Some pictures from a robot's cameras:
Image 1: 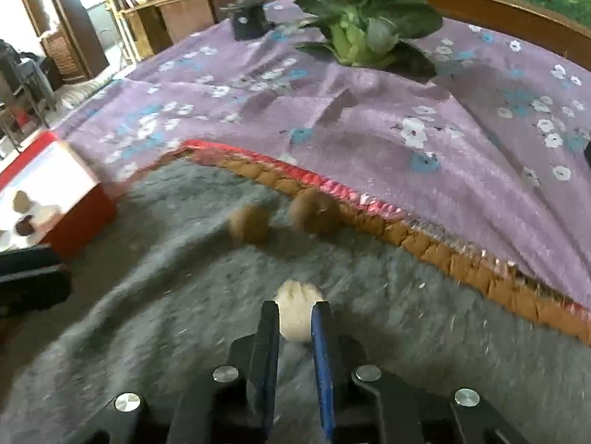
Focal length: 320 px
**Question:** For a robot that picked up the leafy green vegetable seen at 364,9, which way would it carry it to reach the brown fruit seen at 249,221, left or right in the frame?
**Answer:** Left

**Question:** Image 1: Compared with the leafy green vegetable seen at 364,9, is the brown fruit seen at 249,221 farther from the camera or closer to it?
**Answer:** Closer

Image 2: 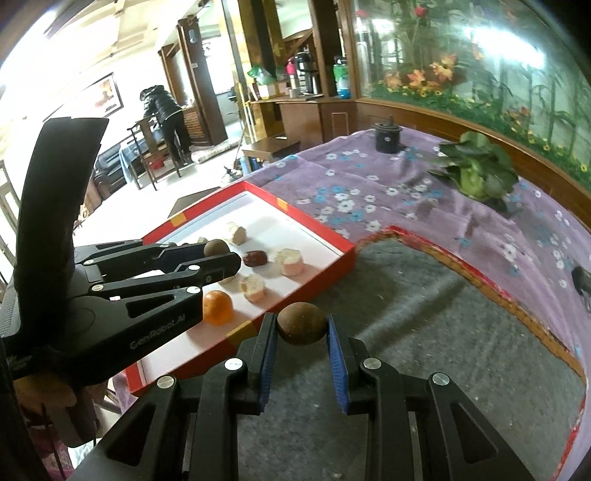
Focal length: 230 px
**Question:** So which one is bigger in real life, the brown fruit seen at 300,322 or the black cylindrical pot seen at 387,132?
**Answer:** The black cylindrical pot

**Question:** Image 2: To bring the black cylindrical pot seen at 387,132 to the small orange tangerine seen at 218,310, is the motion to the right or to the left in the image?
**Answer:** Left

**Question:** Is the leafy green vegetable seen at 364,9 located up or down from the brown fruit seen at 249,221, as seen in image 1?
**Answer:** Up

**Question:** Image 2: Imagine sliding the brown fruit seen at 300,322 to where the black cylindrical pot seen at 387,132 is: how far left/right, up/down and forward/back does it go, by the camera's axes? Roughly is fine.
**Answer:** 20 cm to the right; 32 cm up; 31 cm forward

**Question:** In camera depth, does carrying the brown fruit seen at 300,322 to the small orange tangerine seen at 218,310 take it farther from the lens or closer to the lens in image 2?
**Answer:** Farther

